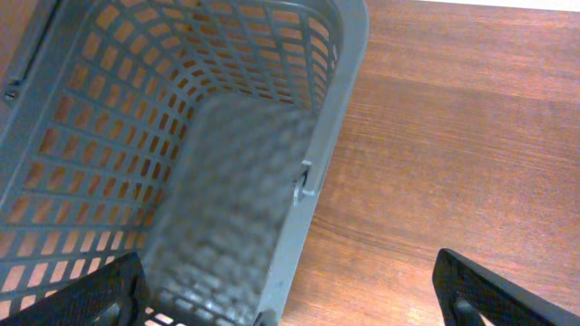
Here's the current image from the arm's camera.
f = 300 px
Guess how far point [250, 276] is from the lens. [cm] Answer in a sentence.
From the viewpoint of this photo, point [250, 276] is 43.7 cm away.
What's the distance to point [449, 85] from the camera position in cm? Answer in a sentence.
From the viewpoint of this photo, point [449, 85] is 46.3 cm away.
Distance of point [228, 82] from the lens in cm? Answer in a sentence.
Looking through the camera, point [228, 82] is about 46.9 cm away.
